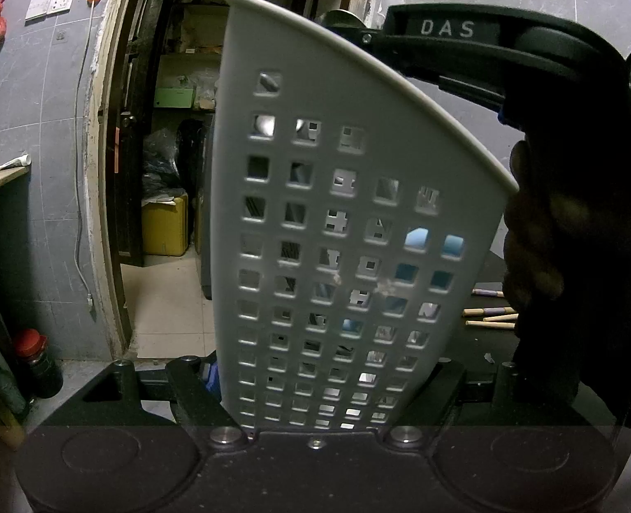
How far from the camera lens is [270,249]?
0.08m

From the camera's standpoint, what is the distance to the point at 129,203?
56.16 inches

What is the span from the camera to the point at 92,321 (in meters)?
0.89

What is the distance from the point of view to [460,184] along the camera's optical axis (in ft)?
0.21

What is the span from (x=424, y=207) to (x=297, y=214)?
1.23 inches

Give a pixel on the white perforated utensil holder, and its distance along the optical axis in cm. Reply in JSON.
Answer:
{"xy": [334, 234], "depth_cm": 7.6}

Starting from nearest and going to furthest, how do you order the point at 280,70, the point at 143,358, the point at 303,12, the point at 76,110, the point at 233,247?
the point at 280,70, the point at 233,247, the point at 76,110, the point at 143,358, the point at 303,12

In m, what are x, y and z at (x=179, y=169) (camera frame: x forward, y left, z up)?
(1.674, 0.812, 0.530)

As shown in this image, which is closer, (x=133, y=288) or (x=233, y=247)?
(x=233, y=247)

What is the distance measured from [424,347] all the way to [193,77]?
219.2 centimetres

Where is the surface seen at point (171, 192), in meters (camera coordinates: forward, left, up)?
(1.619, 0.830, 0.378)

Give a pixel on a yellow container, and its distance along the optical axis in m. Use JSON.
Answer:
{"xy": [164, 229], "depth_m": 1.649}

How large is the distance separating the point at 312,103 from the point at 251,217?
0.104 feet

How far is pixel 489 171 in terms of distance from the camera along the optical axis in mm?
62

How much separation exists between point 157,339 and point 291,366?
1.30m

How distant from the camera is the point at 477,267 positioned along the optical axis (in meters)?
0.07

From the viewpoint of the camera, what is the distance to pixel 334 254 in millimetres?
78

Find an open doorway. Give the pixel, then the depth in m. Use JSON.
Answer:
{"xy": [164, 173], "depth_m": 1.578}

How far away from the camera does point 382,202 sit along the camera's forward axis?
0.07 meters

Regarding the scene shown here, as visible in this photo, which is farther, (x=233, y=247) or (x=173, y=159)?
(x=173, y=159)
